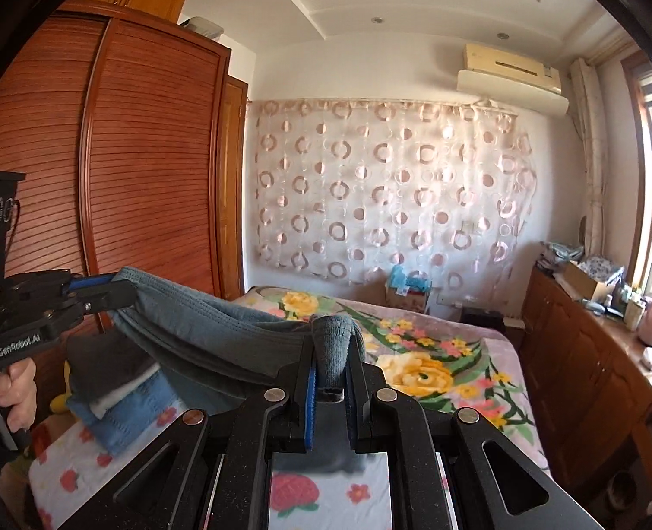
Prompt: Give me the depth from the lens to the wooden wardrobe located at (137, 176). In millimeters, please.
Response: 759 mm

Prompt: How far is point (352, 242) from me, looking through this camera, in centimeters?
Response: 206.4 cm

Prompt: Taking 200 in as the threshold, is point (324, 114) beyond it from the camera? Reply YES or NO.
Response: NO

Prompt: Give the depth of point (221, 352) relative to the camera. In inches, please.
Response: 5.5 in

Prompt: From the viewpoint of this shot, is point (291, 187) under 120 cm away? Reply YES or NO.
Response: NO

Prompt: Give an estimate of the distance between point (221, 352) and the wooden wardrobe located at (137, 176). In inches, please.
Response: 36.6 in

